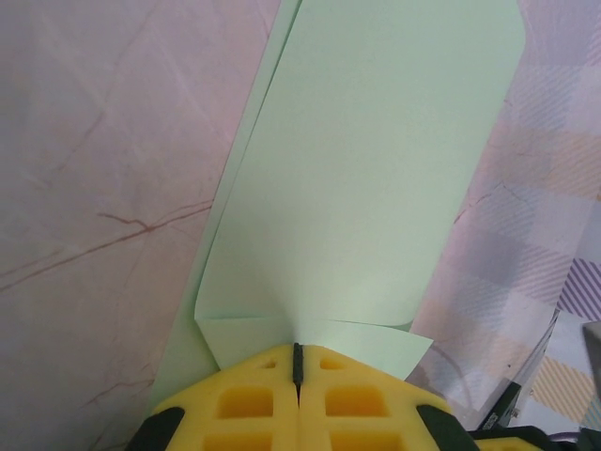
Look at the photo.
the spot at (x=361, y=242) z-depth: 4.0 inches
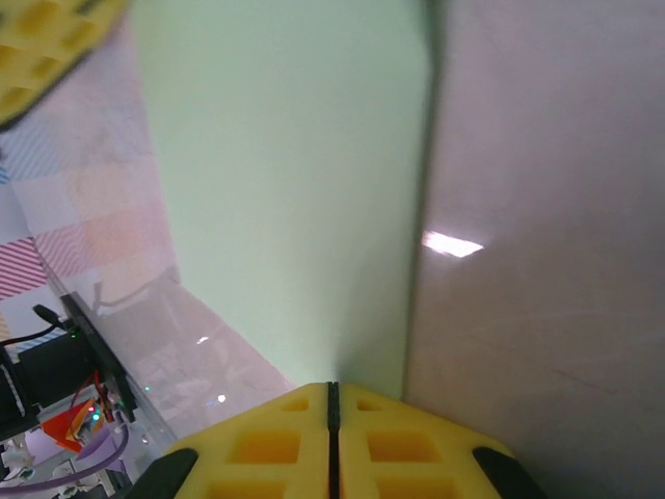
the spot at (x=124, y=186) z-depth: 6.6 inches
